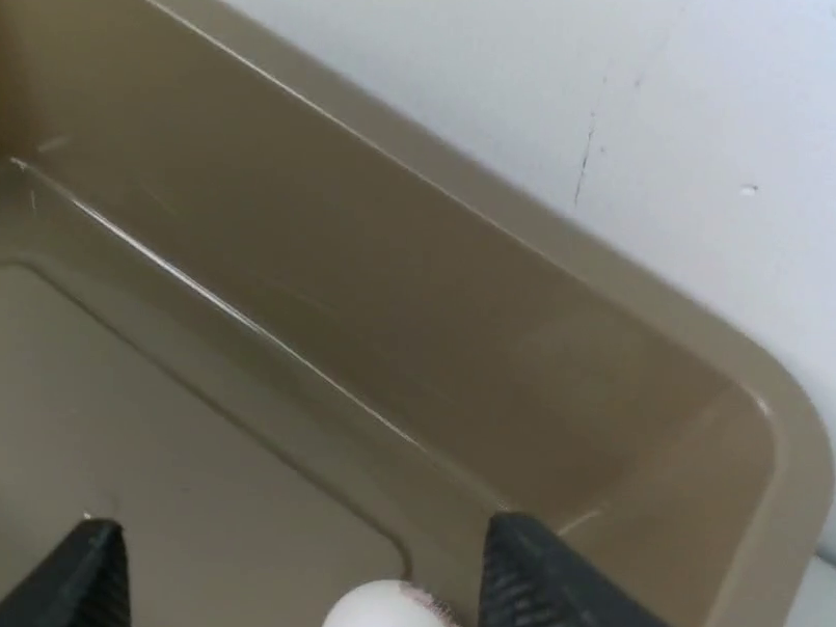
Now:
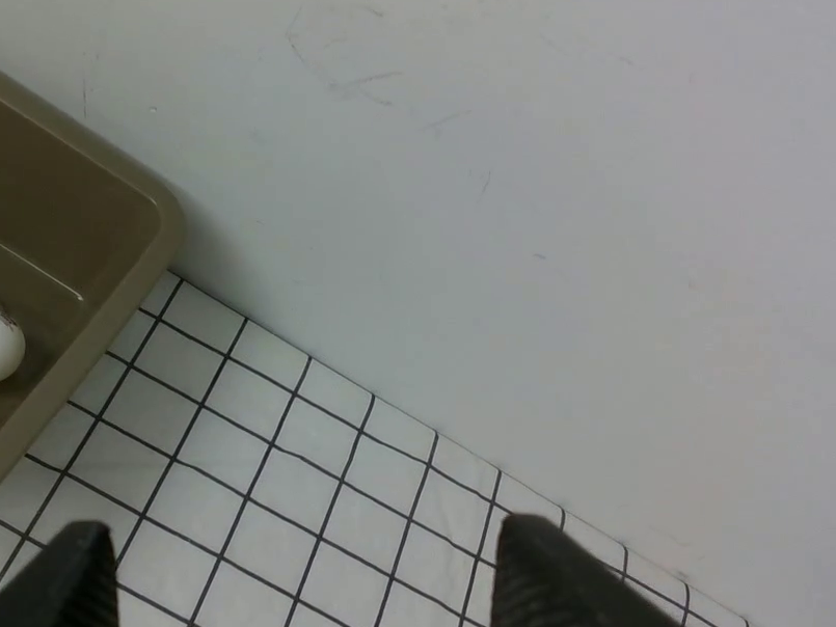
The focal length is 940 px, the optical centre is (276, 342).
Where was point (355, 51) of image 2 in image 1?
out of view
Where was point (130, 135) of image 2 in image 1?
[684, 242]
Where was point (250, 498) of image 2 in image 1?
out of view
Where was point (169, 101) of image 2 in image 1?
[817, 175]
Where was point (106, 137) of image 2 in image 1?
[623, 243]
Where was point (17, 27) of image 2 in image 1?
[470, 35]
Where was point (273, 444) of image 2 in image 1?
out of view
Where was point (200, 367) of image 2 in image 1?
out of view
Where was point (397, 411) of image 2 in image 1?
out of view
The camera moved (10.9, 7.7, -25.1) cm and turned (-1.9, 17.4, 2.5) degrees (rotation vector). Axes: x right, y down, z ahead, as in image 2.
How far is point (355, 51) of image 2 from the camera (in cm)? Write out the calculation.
Match in image 1: out of view, so can't triangulate
Depth ~ 43.4 cm
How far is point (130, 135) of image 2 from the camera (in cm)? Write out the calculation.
Match in image 1: (684, 242)
Lens distortion: small
Without the rotation = (684, 242) rotated by (1.9, -17.4, -2.5) degrees = (372, 209)
Disparity in x = 372 - 130 = 242 px
Pixels from centre = 372 - 276 = 96 px
Depth = (focal length * move right - pixels from centre * move ahead) / disparity = (940 * 10.9 - 96 * (-25.1)) / 242 = (10246 - (-2409.6)) / 242 = 12655.6 / 242 = 52.3 cm
